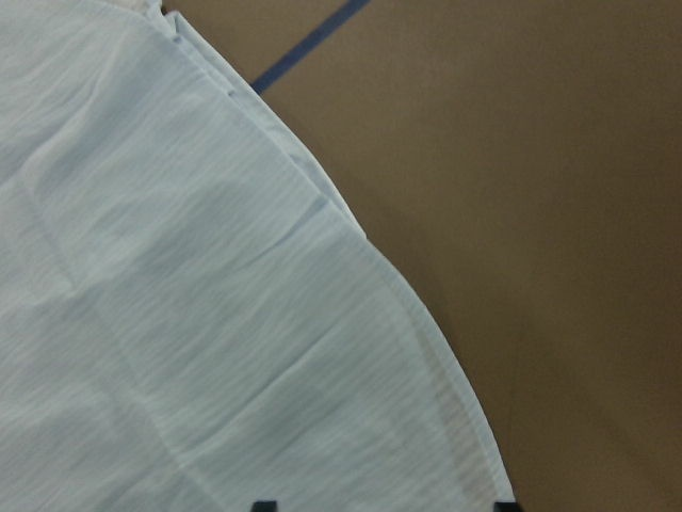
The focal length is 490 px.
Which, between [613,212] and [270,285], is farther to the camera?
[270,285]

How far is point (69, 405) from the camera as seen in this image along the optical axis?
0.29m

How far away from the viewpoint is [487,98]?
0.846 ft

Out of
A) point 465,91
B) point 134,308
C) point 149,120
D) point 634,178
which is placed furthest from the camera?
point 149,120

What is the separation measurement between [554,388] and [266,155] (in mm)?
194

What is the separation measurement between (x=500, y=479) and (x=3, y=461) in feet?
0.95

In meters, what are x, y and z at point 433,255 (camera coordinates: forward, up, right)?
(0.253, -0.001, 0.047)

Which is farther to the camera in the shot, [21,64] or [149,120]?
[21,64]

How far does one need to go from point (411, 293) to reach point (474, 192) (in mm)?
61

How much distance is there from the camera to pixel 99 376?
0.29 m

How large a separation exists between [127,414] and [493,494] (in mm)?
202

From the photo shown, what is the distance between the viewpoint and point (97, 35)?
0.34 meters

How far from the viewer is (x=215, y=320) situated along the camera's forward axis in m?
0.28

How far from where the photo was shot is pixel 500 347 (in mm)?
238

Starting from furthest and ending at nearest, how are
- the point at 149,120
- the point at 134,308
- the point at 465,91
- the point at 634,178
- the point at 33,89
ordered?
the point at 33,89, the point at 149,120, the point at 134,308, the point at 465,91, the point at 634,178

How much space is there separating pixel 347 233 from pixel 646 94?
0.528ft

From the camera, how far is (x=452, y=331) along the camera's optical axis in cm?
24.5

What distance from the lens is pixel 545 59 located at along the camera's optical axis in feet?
0.83

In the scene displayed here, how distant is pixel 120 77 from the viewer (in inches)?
12.83

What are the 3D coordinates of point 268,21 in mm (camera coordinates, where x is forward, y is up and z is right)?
(302, 143, -46)

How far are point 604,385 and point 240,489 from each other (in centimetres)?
18.7

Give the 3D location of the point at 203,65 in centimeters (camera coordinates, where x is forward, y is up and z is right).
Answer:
(31.0, 11.9, -8.8)

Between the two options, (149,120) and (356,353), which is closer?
(356,353)
